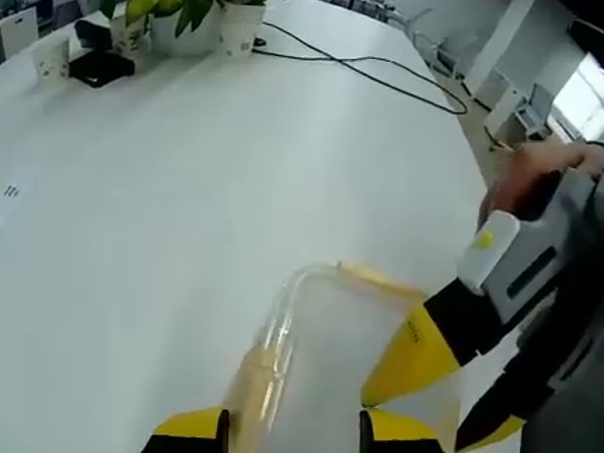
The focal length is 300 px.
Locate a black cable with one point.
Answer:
(370, 65)

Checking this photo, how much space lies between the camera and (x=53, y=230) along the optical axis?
0.630ft

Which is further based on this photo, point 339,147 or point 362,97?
point 362,97

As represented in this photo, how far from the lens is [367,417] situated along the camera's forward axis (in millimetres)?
89

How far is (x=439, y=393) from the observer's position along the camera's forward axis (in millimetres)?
199

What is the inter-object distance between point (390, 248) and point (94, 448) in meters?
0.296

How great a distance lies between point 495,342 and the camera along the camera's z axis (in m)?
0.089

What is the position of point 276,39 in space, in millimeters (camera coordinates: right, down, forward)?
(-53, -428, 577)

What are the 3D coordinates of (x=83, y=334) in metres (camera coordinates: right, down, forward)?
(-0.153, 0.068, 0.155)

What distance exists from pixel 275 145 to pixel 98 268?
22.0 cm

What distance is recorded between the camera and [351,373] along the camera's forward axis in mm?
193

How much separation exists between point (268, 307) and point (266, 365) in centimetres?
4.3

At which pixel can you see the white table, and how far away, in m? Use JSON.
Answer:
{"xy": [132, 208], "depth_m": 0.227}

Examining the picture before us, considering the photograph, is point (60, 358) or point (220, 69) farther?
point (220, 69)

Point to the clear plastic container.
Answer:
(300, 390)

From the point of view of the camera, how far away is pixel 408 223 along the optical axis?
0.307 metres

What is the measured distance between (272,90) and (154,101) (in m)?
0.167

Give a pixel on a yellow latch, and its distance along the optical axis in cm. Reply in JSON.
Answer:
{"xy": [251, 383], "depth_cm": 17.2}

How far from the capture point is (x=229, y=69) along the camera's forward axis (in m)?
0.425

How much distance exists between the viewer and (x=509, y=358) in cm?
24.0

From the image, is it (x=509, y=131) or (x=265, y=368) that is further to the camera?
(x=509, y=131)
